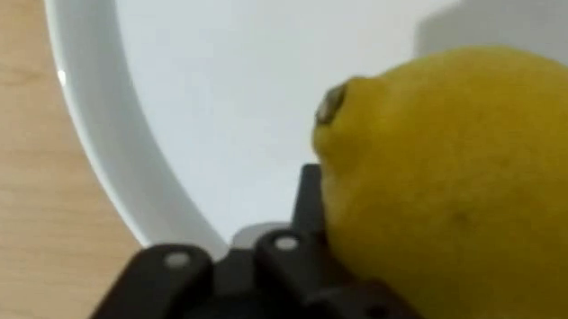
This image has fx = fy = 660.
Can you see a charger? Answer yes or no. No
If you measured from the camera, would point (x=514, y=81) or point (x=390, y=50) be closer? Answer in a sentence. Point (x=514, y=81) is closer to the camera.
